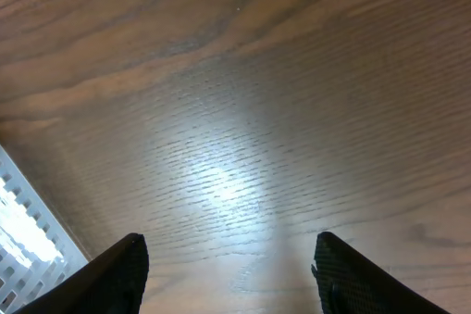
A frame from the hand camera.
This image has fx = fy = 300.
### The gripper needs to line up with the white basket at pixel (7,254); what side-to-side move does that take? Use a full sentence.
Relative to the jaws, the side-to-side position of the white basket at pixel (7,254) is 16.3 centimetres left.

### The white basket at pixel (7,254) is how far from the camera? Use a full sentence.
The white basket at pixel (7,254) appears at a camera distance of 22.1 centimetres.

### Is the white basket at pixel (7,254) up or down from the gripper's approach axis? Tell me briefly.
It's down in the gripper's frame.

